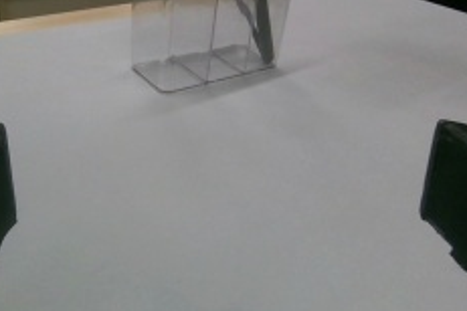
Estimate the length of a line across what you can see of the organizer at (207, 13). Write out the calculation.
Real size: about 13.0 cm
Edge pixels: (132, 18), (284, 18)
Size in pixels = 284 - 132 = 152 px
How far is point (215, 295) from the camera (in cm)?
19.6
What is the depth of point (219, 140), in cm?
30.2
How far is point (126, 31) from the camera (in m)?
0.461
